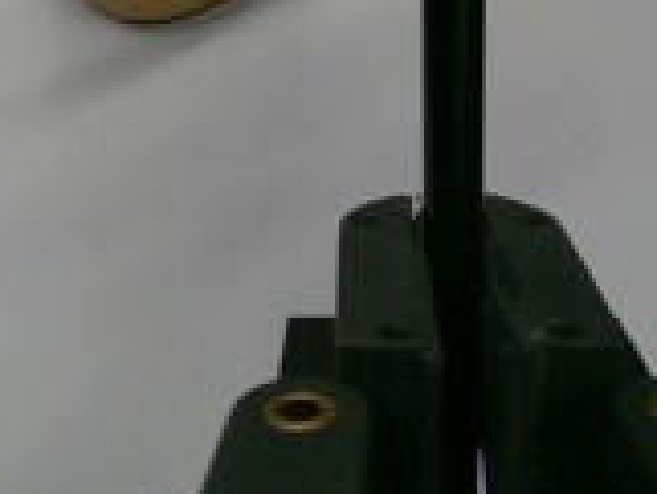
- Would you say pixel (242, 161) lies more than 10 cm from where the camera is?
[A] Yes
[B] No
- [A]
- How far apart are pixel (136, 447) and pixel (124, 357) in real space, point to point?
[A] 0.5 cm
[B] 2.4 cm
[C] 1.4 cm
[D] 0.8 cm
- [B]
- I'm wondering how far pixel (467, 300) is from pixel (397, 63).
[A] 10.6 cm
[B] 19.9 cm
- [B]
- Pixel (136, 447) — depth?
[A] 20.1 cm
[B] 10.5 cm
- [A]
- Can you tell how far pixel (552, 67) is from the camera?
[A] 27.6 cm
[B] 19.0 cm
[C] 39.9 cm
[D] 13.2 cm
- [A]
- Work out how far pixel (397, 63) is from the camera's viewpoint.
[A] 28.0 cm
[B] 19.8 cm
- [A]
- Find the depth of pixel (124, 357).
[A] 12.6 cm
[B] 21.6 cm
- [B]
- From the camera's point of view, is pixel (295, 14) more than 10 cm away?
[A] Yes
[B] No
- [A]
